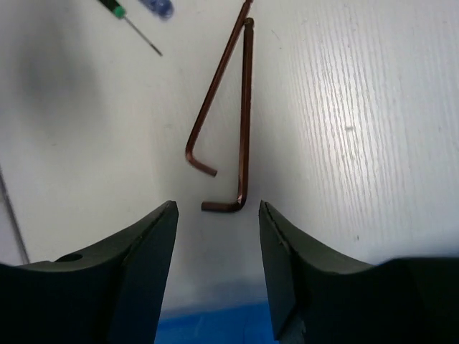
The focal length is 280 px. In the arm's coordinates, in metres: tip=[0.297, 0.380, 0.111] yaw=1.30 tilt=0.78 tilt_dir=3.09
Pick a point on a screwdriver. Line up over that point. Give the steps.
Screwdriver: at (118, 11)
Going straight down, the gripper lands at: (244, 181)
Gap right in the image ≈ -0.109 m
Gap up in the image ≈ 0.144 m
Image right, in the arm's axes = (cos(yaw), sin(yaw)) = (cos(1.30), sin(1.30)) = (0.267, 0.964)
Image up, in the arm's axes = (-sin(yaw), cos(yaw)) = (-0.964, 0.267)
Move = gap right × image right + gap up × image up = -0.109 × (0.267, 0.964) + 0.144 × (-0.964, 0.267) = (-0.168, -0.067) m
New position = tip + move = (0.297, 0.380) + (-0.168, -0.067) = (0.129, 0.313) m
Length of the move = √((-0.168)² + (-0.067)²) = 0.181 m
Lined up before the move (within 0.02 m)? 0.181 ≥ 0.02, so no
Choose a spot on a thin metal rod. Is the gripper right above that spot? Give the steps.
Thin metal rod: at (140, 34)
Going straight down, the gripper lands at: (244, 181)
Gap right in the image ≈ -0.093 m
Gap up in the image ≈ 0.127 m
Image right, in the arm's axes = (cos(yaw), sin(yaw)) = (cos(1.30), sin(1.30)) = (0.267, 0.964)
Image up, in the arm's axes = (-sin(yaw), cos(yaw)) = (-0.964, 0.267)
Move = gap right × image right + gap up × image up = -0.093 × (0.267, 0.964) + 0.127 × (-0.964, 0.267) = (-0.147, -0.056) m
New position = tip + move = (0.297, 0.380) + (-0.147, -0.056) = (0.150, 0.324) m
Length of the move = √((-0.147)² + (-0.056)²) = 0.157 m
Lined up (within 0.02 m)? 0.157 ≥ 0.02, so no
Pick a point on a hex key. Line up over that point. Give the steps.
Hex key: at (203, 168)
Going straight down, the gripper lands at: (244, 181)
Gap right in the image ≈ -0.038 m
Gap up in the image ≈ 0.010 m
Image right, in the arm's axes = (cos(yaw), sin(yaw)) = (cos(1.30), sin(1.30)) = (0.267, 0.964)
Image up, in the arm's axes = (-sin(yaw), cos(yaw)) = (-0.964, 0.267)
Move = gap right × image right + gap up × image up = -0.038 × (0.267, 0.964) + 0.010 × (-0.964, 0.267) = (-0.020, -0.034) m
New position = tip + move = (0.297, 0.380) + (-0.020, -0.034) = (0.277, 0.346) m
Length of the move = √((-0.020)² + (-0.034)²) = 0.039 m
Lined up before the move (within 0.02 m)? 0.039 ≥ 0.02, so no
